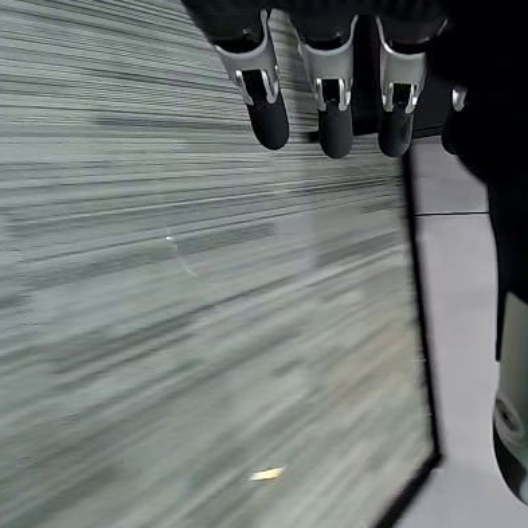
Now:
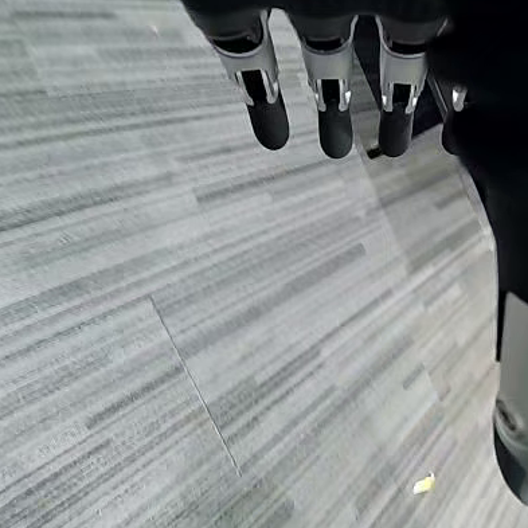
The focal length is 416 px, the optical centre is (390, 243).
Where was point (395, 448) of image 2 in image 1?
[248, 433]
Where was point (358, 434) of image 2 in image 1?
[212, 411]
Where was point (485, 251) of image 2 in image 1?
[396, 265]
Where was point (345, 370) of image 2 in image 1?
[218, 344]
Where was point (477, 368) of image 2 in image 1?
[356, 373]
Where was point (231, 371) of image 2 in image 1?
[85, 316]
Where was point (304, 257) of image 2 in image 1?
[206, 219]
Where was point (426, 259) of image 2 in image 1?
[335, 258]
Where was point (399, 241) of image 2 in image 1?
[314, 232]
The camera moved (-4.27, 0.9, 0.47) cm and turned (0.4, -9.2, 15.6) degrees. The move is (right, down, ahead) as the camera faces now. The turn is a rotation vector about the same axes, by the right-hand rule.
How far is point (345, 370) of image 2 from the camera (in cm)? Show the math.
Same point in image 1: (218, 344)
Lens distortion: small
With the camera's turn undone = (218, 344) rotated by (-0.4, 9.2, -15.6) degrees = (323, 374)
Disparity in x = 323 - 345 = -22 px
Pixels from centre = 323 - 390 = -67 px
Depth = (focal length * move right - pixels from centre * move ahead) / disparity = (416 * (-4.27) - (-67) * 0.47) / (-22) = (-1776.32 - (-31.49)) / (-22) = -1744.83 / (-22) = 79.3 cm
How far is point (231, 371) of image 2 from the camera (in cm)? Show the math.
Same point in image 1: (85, 316)
Lens distortion: small
With the camera's turn undone = (85, 316) rotated by (-0.4, 9.2, -15.6) degrees = (204, 376)
Disparity in x = 204 - 231 = -27 px
Pixels from centre = 204 - 390 = -186 px
Depth = (focal length * move right - pixels from centre * move ahead) / disparity = (416 * (-4.27) - (-186) * 0.47) / (-27) = (-1776.32 - (-87.42)) / (-27) = -1688.9 / (-27) = 62.6 cm
